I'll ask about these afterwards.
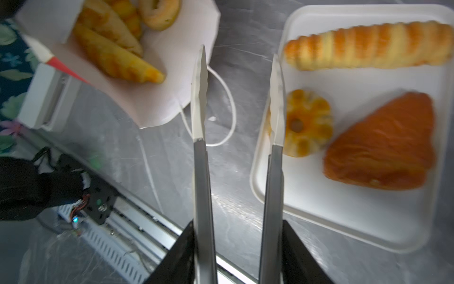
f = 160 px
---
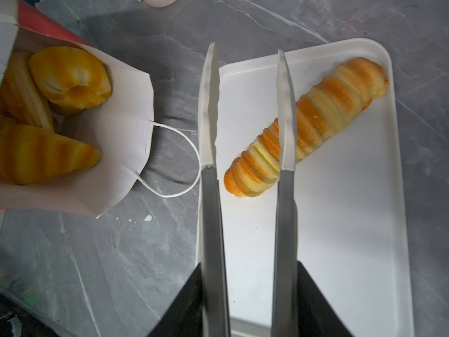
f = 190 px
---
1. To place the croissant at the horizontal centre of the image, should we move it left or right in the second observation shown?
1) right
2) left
1
